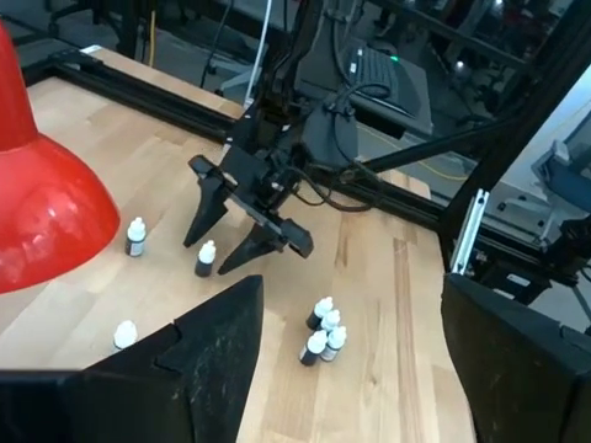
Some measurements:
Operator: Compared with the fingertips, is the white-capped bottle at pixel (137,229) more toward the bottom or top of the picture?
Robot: top
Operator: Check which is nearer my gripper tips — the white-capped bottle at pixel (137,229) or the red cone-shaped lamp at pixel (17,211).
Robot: the red cone-shaped lamp
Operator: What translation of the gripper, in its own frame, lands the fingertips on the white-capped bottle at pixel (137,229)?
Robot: 20.2 cm to the left, then 9.3 cm down, then 30.1 cm forward
